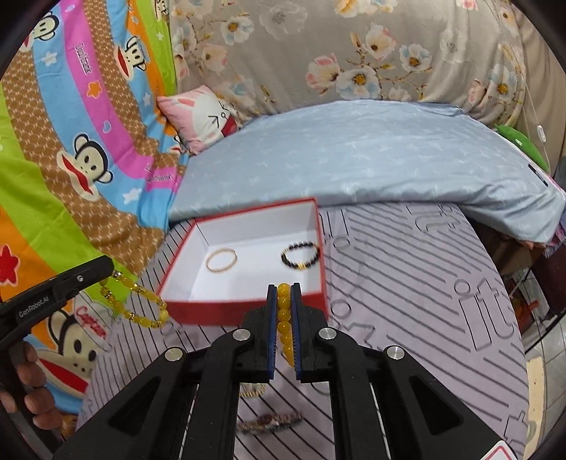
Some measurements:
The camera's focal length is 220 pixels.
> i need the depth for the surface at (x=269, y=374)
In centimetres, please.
6.2
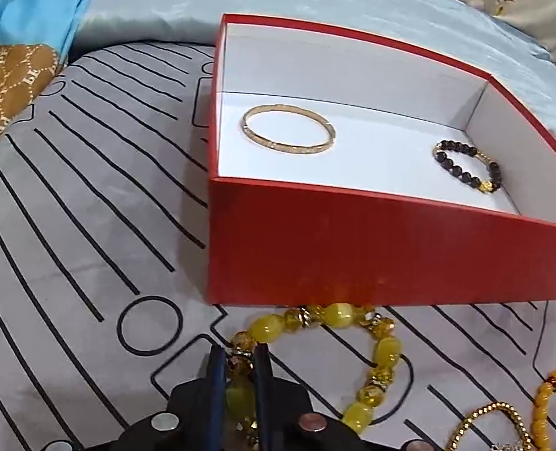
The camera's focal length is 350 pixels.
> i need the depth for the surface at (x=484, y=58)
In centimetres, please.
43.4
